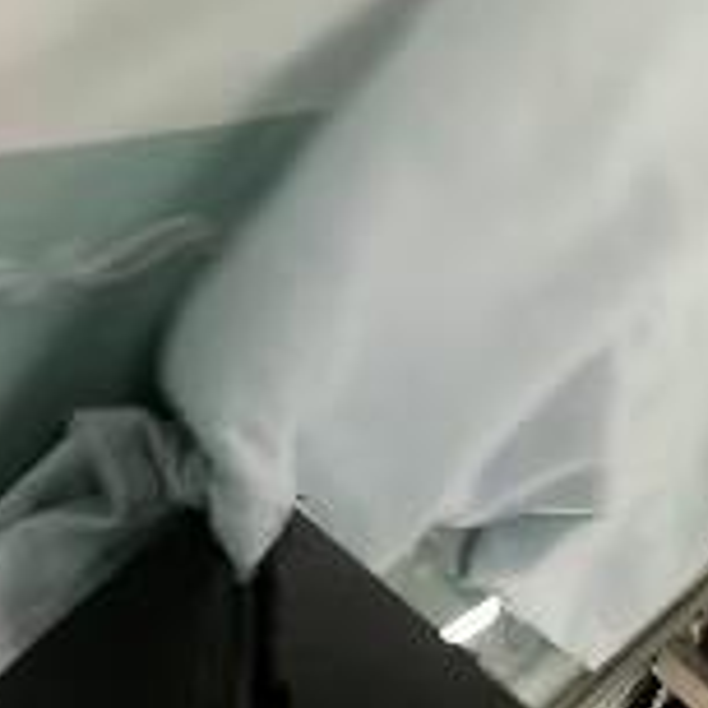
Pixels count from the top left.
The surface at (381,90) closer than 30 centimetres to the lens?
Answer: Yes.
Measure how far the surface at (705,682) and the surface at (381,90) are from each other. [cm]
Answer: 52.4
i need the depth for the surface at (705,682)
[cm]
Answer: 62.9
